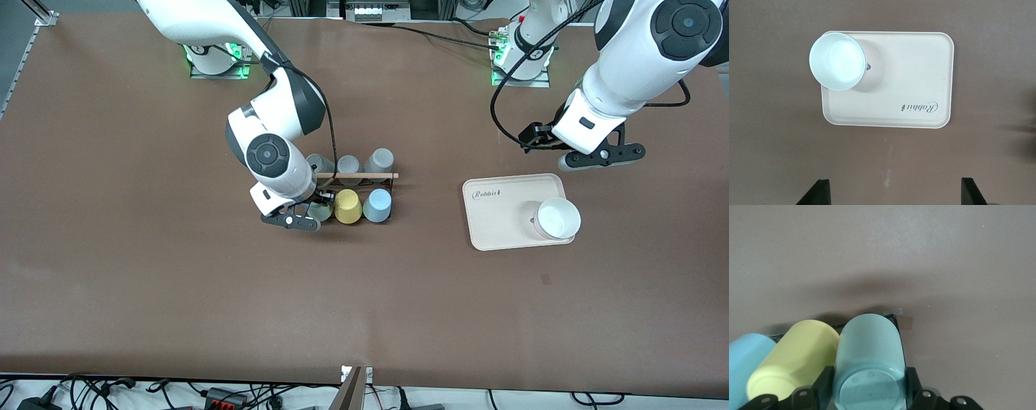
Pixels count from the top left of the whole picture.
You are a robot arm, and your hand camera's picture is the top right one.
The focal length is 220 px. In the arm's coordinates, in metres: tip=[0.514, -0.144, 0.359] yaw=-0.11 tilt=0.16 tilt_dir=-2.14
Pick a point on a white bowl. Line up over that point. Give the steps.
White bowl: pixel (837, 61)
Where the gripper would land: (917, 90)
Error right in the image ≈ -0.179 m
Error up in the image ≈ 0.070 m
Image right, in the arm's axes = (cos(yaw), sin(yaw)) = (cos(-0.11), sin(-0.11)) = (0.994, -0.110)
Image up, in the arm's axes = (-sin(yaw), cos(yaw)) = (0.110, 0.994)
Move = error right * image right + error up * image up = -0.179 * (0.994, -0.110) + 0.070 * (0.110, 0.994) = (-0.170, 0.089) m
Target = tip + move = (0.514, -0.144) + (-0.170, 0.089) = (0.344, -0.055) m
Length of the move = sqrt((-0.170)^2 + 0.089^2) = 0.192 m
Lined up to begin with (within 0.02 m)? 0.192 >= 0.02, so no
